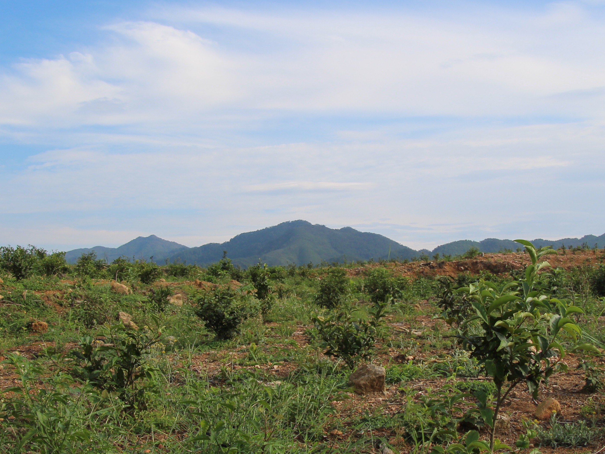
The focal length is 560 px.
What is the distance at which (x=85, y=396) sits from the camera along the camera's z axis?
3703mm

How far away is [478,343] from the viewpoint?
3.04 metres

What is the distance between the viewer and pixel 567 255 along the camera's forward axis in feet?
81.5

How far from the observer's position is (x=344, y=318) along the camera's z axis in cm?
684

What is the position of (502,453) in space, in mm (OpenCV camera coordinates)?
(1150, 1305, 3006)

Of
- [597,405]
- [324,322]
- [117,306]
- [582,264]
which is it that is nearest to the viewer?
[597,405]

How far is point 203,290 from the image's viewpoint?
13.2 metres

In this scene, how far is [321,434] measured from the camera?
4.17 meters

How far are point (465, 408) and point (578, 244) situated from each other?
27.5m

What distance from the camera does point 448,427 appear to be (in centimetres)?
370

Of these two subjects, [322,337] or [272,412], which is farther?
[322,337]

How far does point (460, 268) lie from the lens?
23134 mm

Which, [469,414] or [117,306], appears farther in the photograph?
[117,306]

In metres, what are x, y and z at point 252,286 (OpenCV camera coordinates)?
(-1.13, 1.44, 13.18)

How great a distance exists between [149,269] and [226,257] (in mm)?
2352

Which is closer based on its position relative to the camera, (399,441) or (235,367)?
(399,441)

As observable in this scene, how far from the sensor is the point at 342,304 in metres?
11.0

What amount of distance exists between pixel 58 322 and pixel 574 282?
11.9 m

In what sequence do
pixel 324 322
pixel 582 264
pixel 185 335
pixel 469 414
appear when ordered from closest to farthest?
pixel 469 414 < pixel 324 322 < pixel 185 335 < pixel 582 264

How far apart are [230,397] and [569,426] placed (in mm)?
2650

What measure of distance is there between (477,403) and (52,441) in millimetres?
3278

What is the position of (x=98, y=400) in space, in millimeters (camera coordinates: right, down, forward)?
(-1465, 1274, 4143)

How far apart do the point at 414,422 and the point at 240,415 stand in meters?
1.40
